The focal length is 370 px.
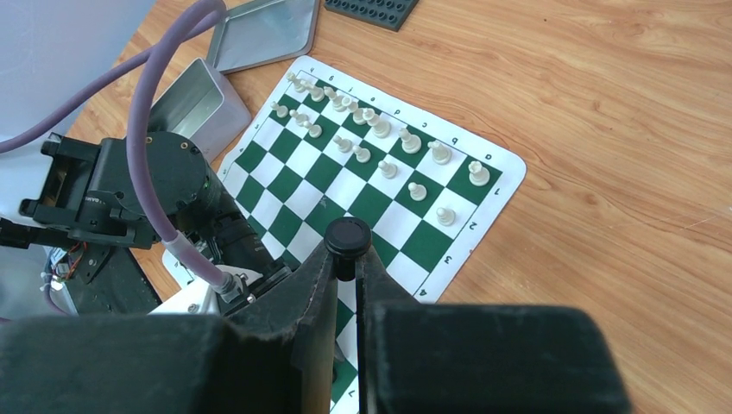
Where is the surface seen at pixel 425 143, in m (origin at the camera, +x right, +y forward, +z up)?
(0.064, 0.372, 0.062)

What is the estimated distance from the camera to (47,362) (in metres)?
0.031

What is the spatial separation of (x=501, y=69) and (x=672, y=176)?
170 millimetres

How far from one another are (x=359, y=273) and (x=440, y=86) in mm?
323

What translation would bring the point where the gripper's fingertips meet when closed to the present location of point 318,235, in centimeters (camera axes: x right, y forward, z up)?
(-4.0, 24.7, -1.4)

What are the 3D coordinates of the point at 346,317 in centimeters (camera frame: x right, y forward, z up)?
(-1.5, 35.6, -10.9)

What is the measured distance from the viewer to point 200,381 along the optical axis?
0.105ft

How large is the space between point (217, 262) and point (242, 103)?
0.957 ft

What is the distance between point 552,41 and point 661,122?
120mm

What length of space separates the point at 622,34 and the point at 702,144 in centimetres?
11.6

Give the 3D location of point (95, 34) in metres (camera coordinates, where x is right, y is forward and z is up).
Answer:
(-0.518, 0.711, 0.332)

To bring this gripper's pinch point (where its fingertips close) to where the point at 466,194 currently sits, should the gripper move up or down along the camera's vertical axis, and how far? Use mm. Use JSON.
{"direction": "up", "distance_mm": 28}

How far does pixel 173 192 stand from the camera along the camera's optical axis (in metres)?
0.224

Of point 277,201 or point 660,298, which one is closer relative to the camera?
point 660,298

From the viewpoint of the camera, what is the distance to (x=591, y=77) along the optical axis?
1.051ft

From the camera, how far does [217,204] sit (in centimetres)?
27.5

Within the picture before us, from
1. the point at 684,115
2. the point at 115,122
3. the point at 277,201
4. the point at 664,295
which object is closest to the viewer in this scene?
the point at 664,295

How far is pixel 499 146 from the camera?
0.339m

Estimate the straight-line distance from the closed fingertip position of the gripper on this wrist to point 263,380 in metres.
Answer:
0.100

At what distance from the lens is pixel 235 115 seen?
0.479m

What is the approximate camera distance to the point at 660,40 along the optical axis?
0.998 ft

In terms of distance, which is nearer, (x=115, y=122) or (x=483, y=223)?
(x=483, y=223)

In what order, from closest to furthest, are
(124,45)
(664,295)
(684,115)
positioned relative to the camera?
(664,295) → (684,115) → (124,45)

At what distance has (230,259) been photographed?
0.283m

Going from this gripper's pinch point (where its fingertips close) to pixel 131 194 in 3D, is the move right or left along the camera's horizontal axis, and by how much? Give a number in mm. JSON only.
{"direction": "left", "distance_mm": 133}

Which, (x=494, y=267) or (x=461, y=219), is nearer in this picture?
(x=494, y=267)

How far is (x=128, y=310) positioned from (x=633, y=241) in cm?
58.0
